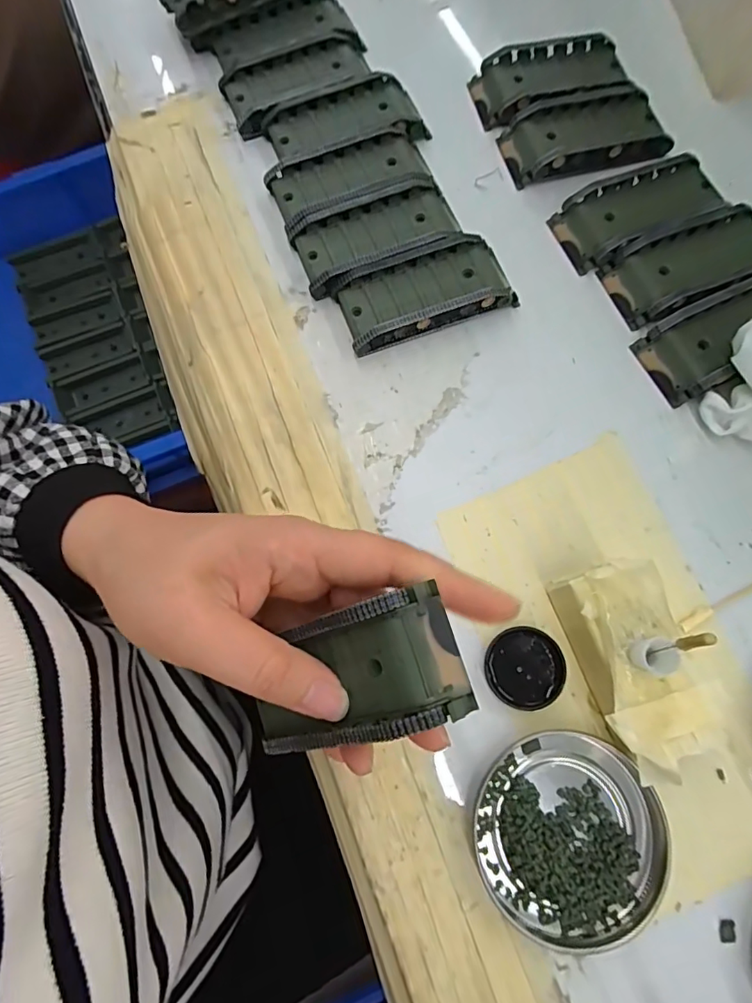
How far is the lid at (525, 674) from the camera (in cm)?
24.0
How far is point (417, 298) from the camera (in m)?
0.281
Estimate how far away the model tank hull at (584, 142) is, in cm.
32.3
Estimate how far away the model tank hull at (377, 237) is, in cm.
30.1
